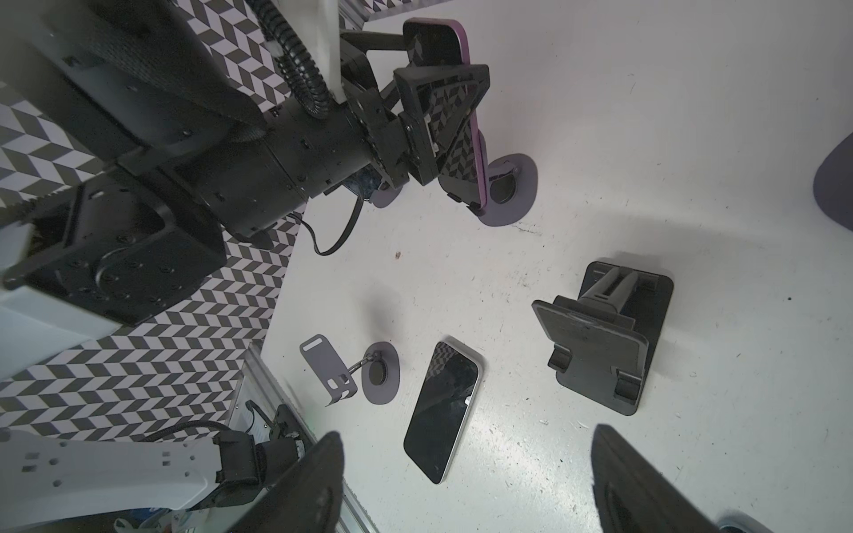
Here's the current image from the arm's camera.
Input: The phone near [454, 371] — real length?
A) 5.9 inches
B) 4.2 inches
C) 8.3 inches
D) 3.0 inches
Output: A
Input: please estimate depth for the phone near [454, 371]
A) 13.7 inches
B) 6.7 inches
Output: A
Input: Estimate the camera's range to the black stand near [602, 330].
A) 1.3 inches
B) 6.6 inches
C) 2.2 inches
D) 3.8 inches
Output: B
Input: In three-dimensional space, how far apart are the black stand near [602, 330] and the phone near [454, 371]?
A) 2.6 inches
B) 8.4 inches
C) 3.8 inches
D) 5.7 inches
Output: B
